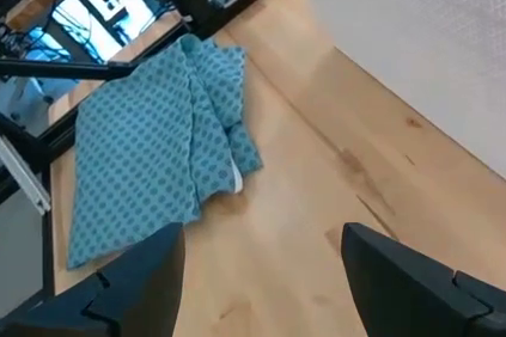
Aiming the tool tip at the white bin at (486, 40) without moving forward requires 11.3 cm to the right and 5.4 cm up.
Along the gripper's pointing direction, the white bin at (486, 40) lies ahead of the fingertips by 10.8 cm.
